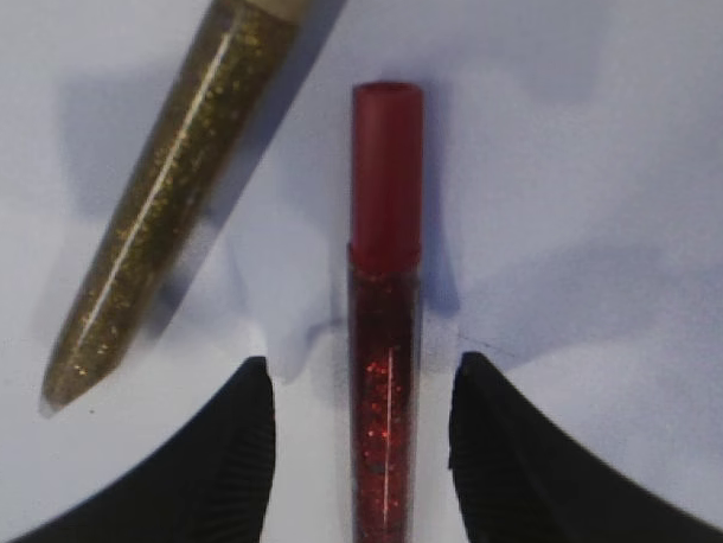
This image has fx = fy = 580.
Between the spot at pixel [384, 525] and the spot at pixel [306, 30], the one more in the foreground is the spot at pixel [306, 30].
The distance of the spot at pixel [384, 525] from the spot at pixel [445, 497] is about 2 centimeters.
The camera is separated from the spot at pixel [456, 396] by 11 centimeters.
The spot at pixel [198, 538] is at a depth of 7 centimeters.
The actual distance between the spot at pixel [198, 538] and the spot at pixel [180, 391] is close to 7 centimeters.
